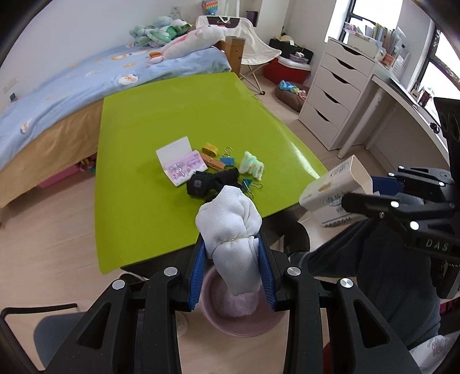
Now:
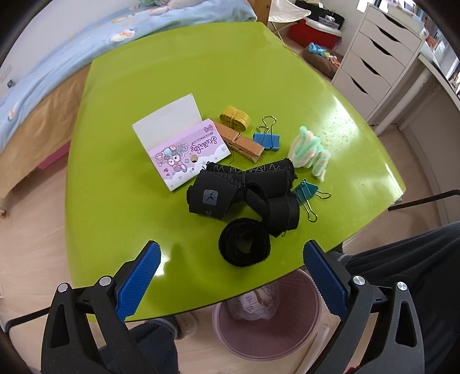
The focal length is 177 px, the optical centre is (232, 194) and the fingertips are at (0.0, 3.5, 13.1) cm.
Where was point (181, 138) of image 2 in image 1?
[182, 160]
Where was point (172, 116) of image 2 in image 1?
[177, 148]
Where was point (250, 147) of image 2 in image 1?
[218, 164]
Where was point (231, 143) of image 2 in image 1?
[208, 163]
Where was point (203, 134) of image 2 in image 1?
[193, 158]
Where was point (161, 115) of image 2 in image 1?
[170, 147]
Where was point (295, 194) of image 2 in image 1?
[241, 185]
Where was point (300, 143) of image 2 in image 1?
[244, 160]
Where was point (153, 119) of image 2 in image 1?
[166, 149]
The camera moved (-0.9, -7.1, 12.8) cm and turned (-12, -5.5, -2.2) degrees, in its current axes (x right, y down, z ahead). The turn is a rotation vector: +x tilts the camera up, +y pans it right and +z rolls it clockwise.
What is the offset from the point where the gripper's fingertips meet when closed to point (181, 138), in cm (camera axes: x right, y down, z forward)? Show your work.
Same point in image 1: (182, 160)
Lens distortion: too large to triangulate
Depth by eye ≈ 14.3 cm
Right of the camera ≈ -4.3 cm
Down from the camera ≈ -4.8 cm
From the fingertips = (right, down, depth) − fingertips = (-4.3, -4.8, 14.3) − (0.0, 3.5, 13.1) = (-4.3, -8.3, 1.2) cm
Between the fingers? no
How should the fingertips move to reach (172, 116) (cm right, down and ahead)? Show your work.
Same point in image 1: (177, 148)
Lens distortion: too large to triangulate
Depth by eye ≈ 14.5 cm
Right of the camera ≈ -5.5 cm
Down from the camera ≈ -7.2 cm
From the fingertips = (right, down, depth) − fingertips = (-5.5, -7.2, 14.5) − (0.0, 3.5, 13.1) = (-5.5, -10.7, 1.4) cm
Between the fingers? no
